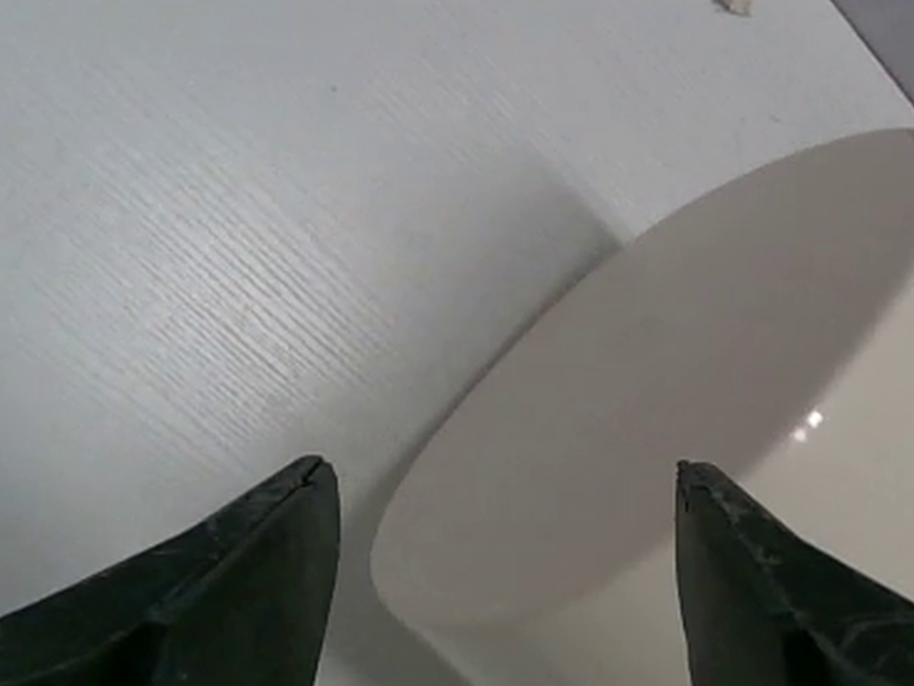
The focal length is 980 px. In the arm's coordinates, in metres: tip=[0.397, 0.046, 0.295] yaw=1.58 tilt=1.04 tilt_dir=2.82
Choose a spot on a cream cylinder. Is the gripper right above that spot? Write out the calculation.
Cream cylinder: at (830, 364)
Where the gripper would land: (196, 457)
Error right in the picture ≈ 0.105 m
Error up in the picture ≈ 0.026 m
Picture right, in the arm's axes = (cos(yaw), sin(yaw)) = (cos(1.58), sin(1.58)) = (-0.009, 1.000)
Picture up, in the arm's axes = (-sin(yaw), cos(yaw)) = (-1.000, -0.009)
Move = error right * picture right + error up * picture up = 0.105 * (-0.009, 1.000) + 0.026 * (-1.000, -0.009) = (-0.027, 0.105) m
New position = tip + move = (0.397, 0.046) + (-0.027, 0.105) = (0.370, 0.151) m
Length of the move = sqrt((-0.027)^2 + 0.105^2) = 0.108 m
Lined up (within 0.02 m)? 0.108 >= 0.02, so no
